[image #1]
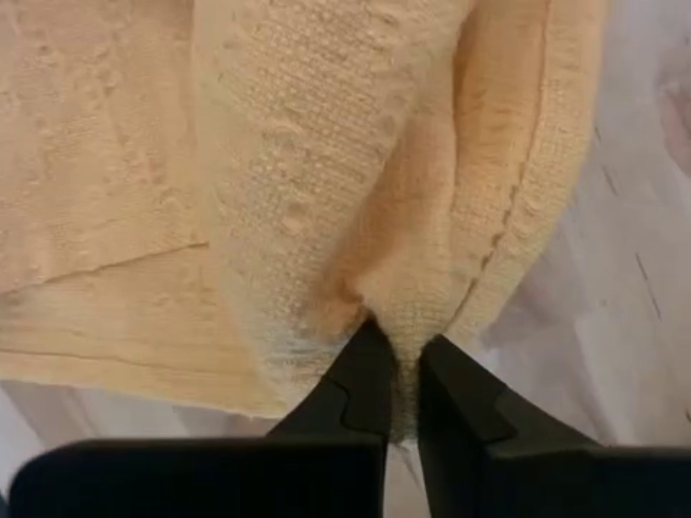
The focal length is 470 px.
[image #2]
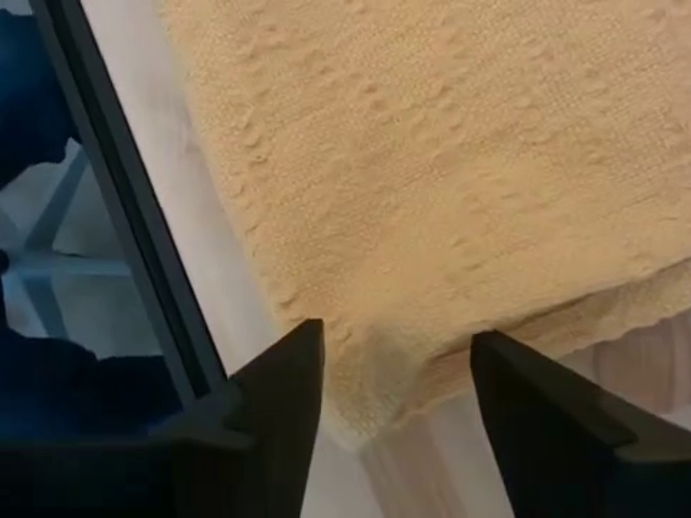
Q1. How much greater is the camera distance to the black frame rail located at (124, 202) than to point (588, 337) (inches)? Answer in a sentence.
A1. The black frame rail located at (124, 202) sits 1.6 in further back.

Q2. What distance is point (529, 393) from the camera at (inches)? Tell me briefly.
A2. Maybe 3.0 in.

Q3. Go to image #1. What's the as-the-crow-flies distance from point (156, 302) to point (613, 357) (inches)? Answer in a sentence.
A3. My estimate is 6.9 in.

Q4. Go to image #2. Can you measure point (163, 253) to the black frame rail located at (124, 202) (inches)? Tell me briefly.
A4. About 1.0 in.

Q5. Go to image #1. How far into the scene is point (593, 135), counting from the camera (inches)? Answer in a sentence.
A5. The camera is 6.5 in from point (593, 135).

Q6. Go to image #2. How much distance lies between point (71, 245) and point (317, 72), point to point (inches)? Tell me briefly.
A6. About 48.8 in apart.

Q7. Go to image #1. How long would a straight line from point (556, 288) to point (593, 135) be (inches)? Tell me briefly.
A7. Approximately 2.3 in.

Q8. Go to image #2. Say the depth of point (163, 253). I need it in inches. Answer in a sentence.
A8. That's 6.6 in.

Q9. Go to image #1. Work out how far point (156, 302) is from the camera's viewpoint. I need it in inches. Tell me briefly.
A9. About 6.5 in from the camera.

